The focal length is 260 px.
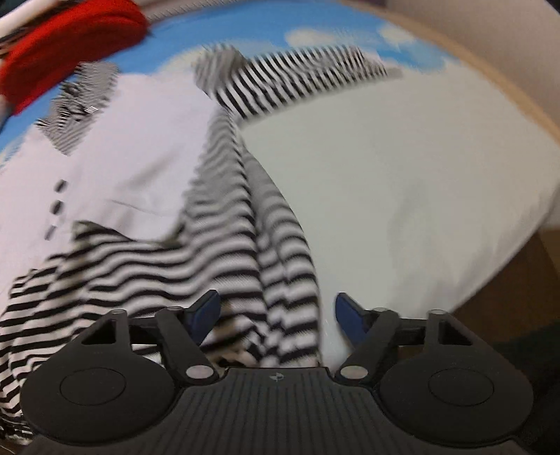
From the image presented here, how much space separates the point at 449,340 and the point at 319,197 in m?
0.183

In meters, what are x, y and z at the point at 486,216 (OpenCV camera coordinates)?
(0.235, -0.023, 0.227)

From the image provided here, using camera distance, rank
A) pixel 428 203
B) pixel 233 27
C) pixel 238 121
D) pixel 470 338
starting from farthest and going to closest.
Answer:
pixel 233 27
pixel 238 121
pixel 428 203
pixel 470 338

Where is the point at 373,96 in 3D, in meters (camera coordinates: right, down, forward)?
(0.152, -0.228, 0.360)

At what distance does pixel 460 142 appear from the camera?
295 mm

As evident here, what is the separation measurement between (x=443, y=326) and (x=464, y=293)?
15.2 centimetres

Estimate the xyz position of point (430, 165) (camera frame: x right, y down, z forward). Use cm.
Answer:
(18.2, -8.6, 26.8)

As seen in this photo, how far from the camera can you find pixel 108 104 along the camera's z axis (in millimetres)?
362

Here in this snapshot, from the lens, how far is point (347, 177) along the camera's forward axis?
0.251 metres

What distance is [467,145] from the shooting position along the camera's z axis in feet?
0.964

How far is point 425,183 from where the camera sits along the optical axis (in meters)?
0.250

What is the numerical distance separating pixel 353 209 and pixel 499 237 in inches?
7.05

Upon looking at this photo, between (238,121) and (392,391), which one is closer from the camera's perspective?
(392,391)

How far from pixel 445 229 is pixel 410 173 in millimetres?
77

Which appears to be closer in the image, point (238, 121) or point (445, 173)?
point (445, 173)

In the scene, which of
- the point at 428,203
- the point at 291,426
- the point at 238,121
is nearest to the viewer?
the point at 291,426

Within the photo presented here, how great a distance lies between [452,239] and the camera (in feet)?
0.695

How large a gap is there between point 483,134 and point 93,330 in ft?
1.667

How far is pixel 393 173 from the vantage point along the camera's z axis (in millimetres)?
257

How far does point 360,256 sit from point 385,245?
0.089 feet

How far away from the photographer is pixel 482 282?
7.43 inches

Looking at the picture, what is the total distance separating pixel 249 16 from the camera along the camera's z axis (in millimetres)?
628

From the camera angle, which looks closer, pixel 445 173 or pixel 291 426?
pixel 291 426
